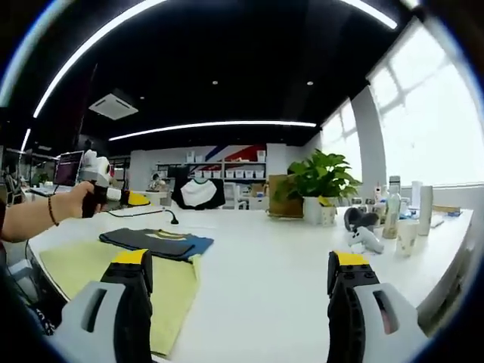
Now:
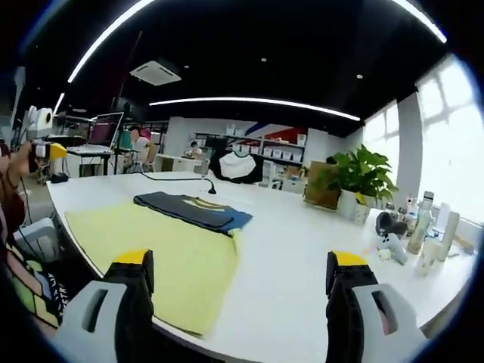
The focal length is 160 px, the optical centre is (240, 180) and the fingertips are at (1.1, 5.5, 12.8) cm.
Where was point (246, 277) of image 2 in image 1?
[207, 299]
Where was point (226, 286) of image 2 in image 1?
[187, 309]
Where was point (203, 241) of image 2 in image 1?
[163, 271]
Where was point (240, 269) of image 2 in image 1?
[200, 292]
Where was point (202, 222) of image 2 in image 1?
[163, 253]
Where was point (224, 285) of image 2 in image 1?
[185, 309]
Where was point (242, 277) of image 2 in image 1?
[203, 300]
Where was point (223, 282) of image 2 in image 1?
[184, 306]
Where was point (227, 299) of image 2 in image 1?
[189, 321]
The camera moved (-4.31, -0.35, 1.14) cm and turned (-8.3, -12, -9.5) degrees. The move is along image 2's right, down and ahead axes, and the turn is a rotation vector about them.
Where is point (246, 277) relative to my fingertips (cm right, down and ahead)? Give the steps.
Same point in image 1: (207, 299)
Lens distortion: too large to triangulate
Depth by eye ≈ 20.4 cm
Right of the camera ≈ 1.0 cm
Down from the camera ≈ 14.3 cm
From the fingertips = (right, down, depth) − fingertips = (1.0, 14.3, 20.4) − (1.1, 5.5, 12.8) = (-0.1, 8.8, 7.6) cm
Between the fingers? no
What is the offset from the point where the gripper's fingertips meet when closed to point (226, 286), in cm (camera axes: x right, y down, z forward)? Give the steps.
Same point in image 1: (187, 309)
Lens distortion: too large to triangulate
Depth by eye ≈ 17.9 cm
Right of the camera ≈ -1.8 cm
Down from the camera ≈ 14.1 cm
From the fingertips = (right, down, depth) − fingertips = (-1.8, 14.1, 17.9) − (1.1, 5.5, 12.8) = (-2.9, 8.6, 5.1) cm
Between the fingers? no
